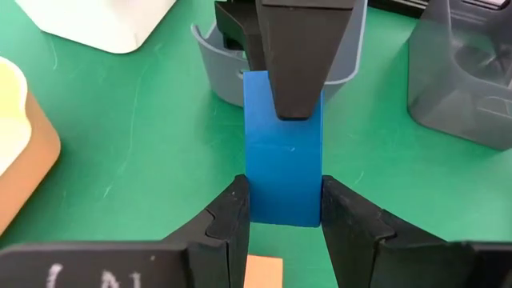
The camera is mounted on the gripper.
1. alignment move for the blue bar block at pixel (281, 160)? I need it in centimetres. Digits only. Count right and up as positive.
(-0.1, 1.7)
